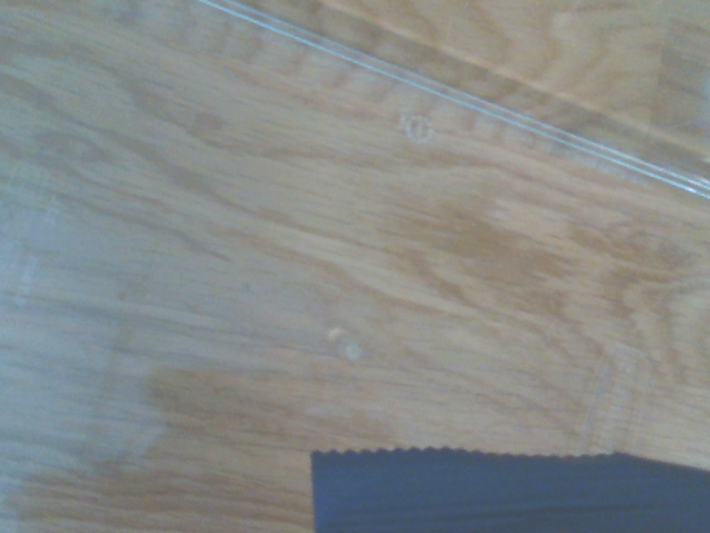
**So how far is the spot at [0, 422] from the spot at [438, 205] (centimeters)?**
12 centimeters.

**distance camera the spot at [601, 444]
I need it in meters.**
0.25 meters.

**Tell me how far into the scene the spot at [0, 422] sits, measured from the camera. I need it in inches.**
8 inches.

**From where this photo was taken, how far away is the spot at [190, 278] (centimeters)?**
23 centimeters.

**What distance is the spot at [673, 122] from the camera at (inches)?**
10 inches.

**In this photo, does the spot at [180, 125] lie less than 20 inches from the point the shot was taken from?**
Yes.

